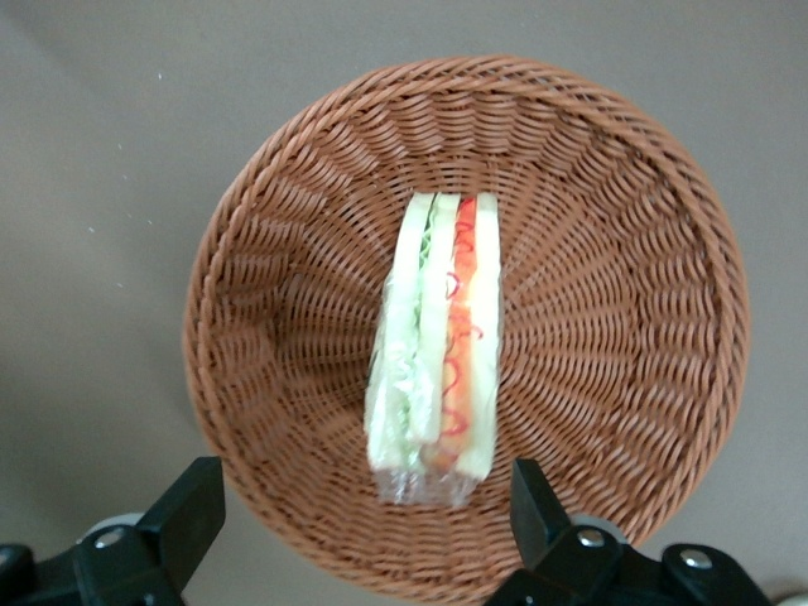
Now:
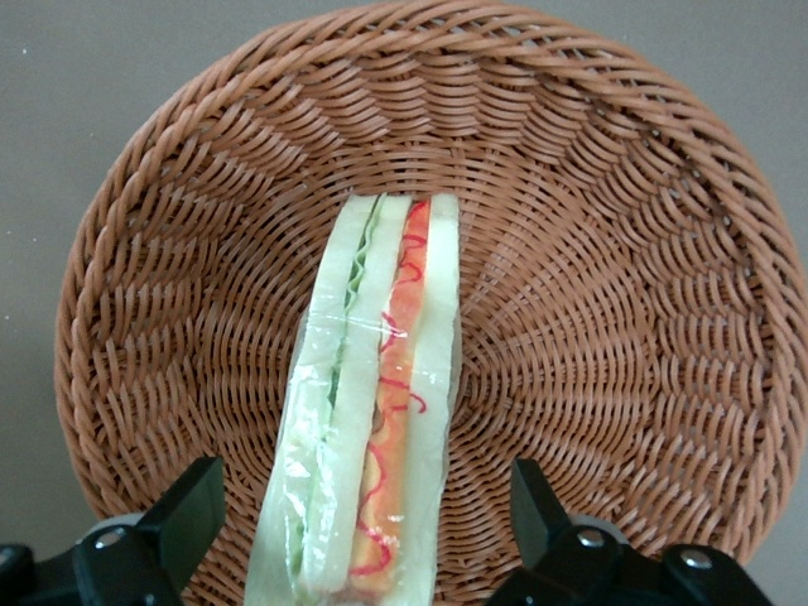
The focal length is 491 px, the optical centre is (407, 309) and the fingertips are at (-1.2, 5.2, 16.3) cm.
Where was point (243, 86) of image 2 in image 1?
[352, 110]
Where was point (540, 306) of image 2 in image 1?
[552, 281]
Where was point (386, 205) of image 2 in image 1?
[442, 200]
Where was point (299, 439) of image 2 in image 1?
[398, 352]
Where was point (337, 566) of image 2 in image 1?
[432, 428]
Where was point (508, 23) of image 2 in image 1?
[539, 75]
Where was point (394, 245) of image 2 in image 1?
[451, 228]
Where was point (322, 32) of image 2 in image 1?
[410, 74]
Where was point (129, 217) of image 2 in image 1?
[255, 201]
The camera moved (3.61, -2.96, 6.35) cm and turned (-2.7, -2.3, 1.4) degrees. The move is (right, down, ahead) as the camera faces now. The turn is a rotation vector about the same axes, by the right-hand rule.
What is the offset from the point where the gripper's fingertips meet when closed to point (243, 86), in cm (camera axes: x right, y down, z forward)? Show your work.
Same point in image 1: (352, 110)
Lens distortion: small
Corrected for the turn = (352, 110) rotated by (2.7, 2.3, -1.4) degrees = (366, 85)
Parallax in x = 366 − 243 = 123 px
Pixels from centre = 366 − 407 = -41 px
Depth = (focal length × move right − pixels from centre × move ahead) / parallax = (491 × 3.61 − (-41) × 6.35) / 123 = (1772.51 − (-260.35)) / 123 = 2032.86 / 123 = 16.5 cm
Right of the camera = (x − centre x) × depth / focal length = (243 − 407) × 16.5 / 491 = -5.5 cm
Down from the camera = (y − centre y) × depth / focal length = (86 − 309) × 16.5 / 491 = -7.5 cm
From the fingertips = (right, down, depth) − fingertips = (-5.5, -7.5, 16.5) − (-1.2, 5.2, 16.3) = (-4.3, -12.7, 0.2) cm
Would the fingertips close on that exact spot? no
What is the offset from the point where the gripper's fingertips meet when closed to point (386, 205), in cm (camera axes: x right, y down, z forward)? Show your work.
Same point in image 1: (442, 200)
Lens distortion: small
Corrected for the turn = (442, 200) rotated by (2.7, 2.3, -1.4) degrees = (459, 174)
Parallax in x = 459 − 386 = 73 px
Pixels from centre = 459 − 407 = 52 px
Depth = (focal length × move right − pixels from centre × move ahead) / parallax = (491 × 3.61 − 52 × 6.35) / 73 = (1772.51 − 330.2) / 73 = 1442.31 / 73 = 19.8 cm
Right of the camera = (x − centre x) × depth / focal length = (386 − 407) × 19.8 / 491 = -0.8 cm
Down from the camera = (y − centre y) × depth / focal length = (205 − 309) × 19.8 / 491 = -4.2 cm
From the fingertips = (right, down, depth) − fingertips = (-0.8, -4.2, 19.8) − (-1.2, 5.2, 16.3) = (0.4, -9.4, 3.5) cm
Would the fingertips close on that exact spot? no
